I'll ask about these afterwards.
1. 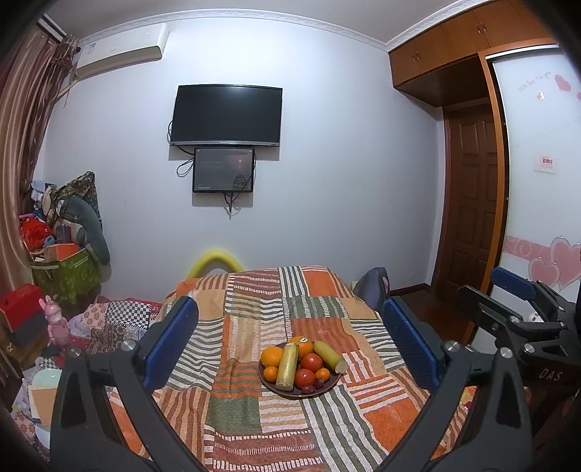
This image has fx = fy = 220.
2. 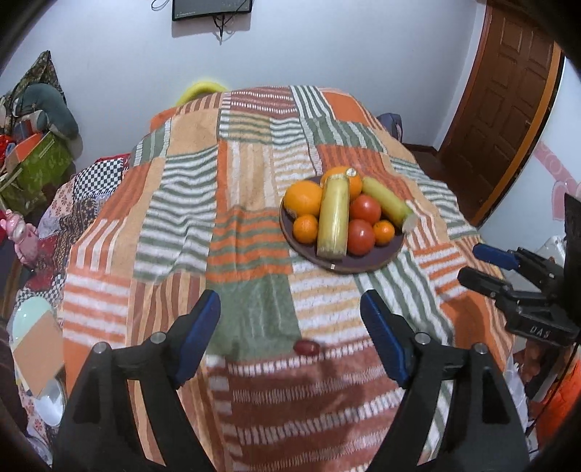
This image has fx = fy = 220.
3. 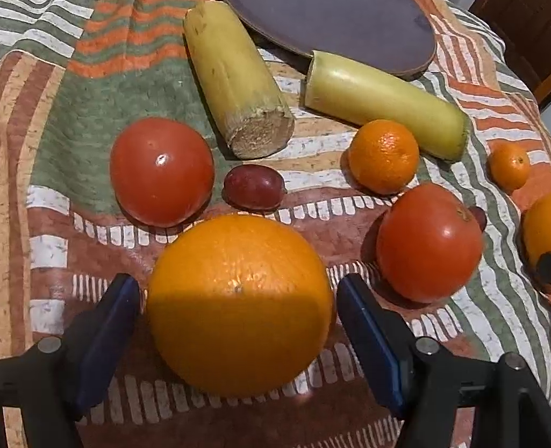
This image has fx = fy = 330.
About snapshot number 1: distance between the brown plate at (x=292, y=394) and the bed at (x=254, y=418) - 0.10 meters
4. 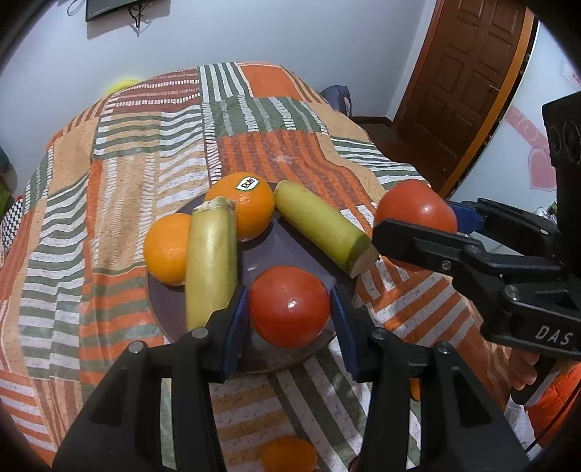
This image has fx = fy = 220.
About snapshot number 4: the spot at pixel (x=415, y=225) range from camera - 0.09 meters
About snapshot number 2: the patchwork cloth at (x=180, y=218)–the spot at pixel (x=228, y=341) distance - 0.21 meters
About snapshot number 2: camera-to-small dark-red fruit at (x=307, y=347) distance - 0.20 meters
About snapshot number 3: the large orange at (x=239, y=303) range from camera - 0.09 meters
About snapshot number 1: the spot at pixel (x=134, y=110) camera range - 1.09 meters
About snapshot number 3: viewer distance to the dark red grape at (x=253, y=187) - 0.14 meters
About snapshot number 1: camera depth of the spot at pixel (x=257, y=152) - 1.41 meters
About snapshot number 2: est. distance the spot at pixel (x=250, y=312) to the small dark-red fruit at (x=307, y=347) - 0.08 meters
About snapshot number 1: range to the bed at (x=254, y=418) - 0.31 meters
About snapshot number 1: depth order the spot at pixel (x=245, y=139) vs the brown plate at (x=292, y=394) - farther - the spot at pixel (x=245, y=139)
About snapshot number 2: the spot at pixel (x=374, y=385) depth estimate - 0.18 meters
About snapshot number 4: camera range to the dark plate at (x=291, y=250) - 0.21 meters
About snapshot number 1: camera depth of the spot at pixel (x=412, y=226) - 1.90 meters
